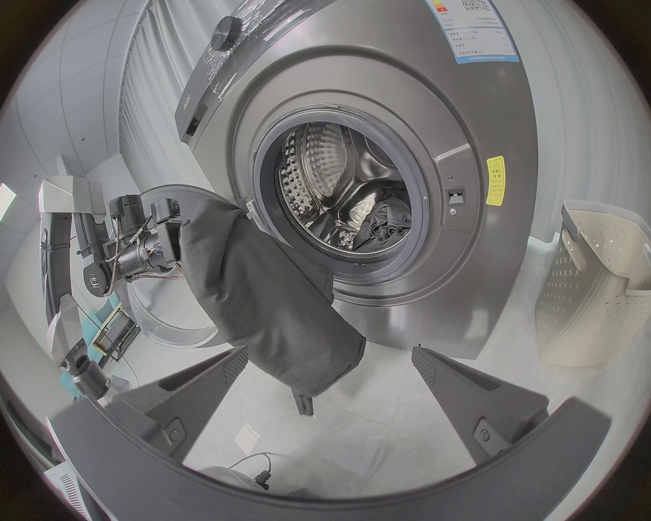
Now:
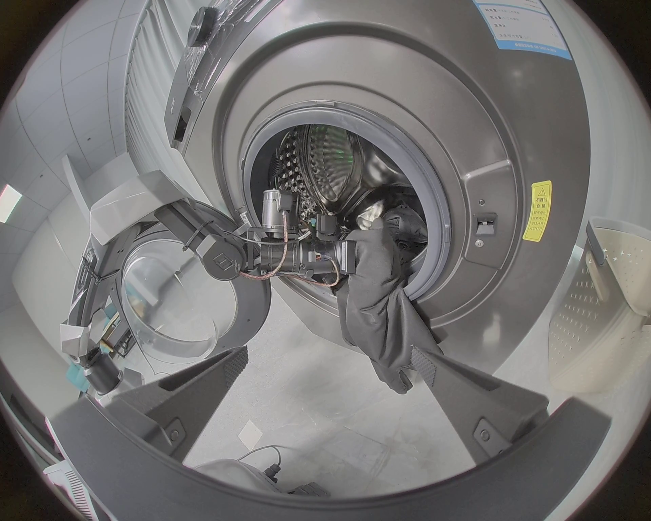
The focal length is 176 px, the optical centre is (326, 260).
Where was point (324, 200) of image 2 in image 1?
[320, 196]
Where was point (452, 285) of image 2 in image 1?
[435, 252]
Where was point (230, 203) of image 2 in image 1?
[237, 193]
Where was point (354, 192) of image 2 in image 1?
[348, 186]
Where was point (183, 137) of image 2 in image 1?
[195, 132]
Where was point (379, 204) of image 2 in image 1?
[371, 198]
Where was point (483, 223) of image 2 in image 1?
[454, 194]
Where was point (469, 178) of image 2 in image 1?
[439, 160]
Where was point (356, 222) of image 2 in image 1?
[349, 216]
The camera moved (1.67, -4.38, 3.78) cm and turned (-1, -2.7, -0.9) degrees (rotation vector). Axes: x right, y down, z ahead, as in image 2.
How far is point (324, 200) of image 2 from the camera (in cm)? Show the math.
Match in image 1: (320, 196)
Lens distortion: small
With the camera's turn undone = (320, 196) rotated by (1, 2.7, 0.9) degrees = (329, 193)
Shift in y = 193 − 200 = -7 px, too small to triangulate
Estimated depth ≈ 57.1 cm
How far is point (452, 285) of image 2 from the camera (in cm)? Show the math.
Match in image 1: (435, 252)
Lens distortion: too large to triangulate
Estimated depth ≈ 18.8 cm
